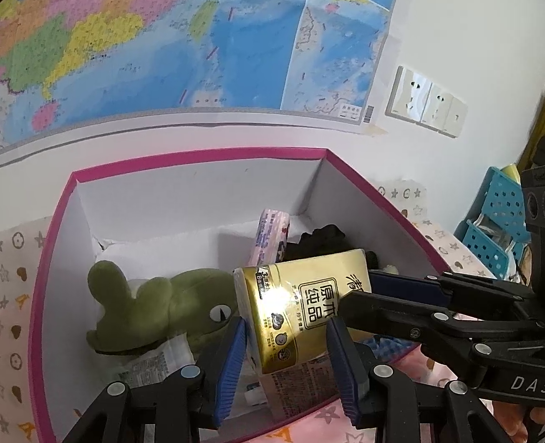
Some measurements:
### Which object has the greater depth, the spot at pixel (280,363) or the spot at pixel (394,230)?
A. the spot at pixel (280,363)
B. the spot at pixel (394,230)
B

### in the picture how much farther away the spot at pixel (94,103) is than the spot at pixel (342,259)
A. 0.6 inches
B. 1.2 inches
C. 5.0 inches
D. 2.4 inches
D

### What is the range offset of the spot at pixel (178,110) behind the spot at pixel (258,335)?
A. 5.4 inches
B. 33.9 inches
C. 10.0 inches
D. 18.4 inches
A

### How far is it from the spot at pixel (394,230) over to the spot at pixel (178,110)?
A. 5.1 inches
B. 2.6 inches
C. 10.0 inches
C

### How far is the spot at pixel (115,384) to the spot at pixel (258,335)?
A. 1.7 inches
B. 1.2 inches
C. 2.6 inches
C

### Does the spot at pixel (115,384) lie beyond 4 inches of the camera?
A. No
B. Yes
A

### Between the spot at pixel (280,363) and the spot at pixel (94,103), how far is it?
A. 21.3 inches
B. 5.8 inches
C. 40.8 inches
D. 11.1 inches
D

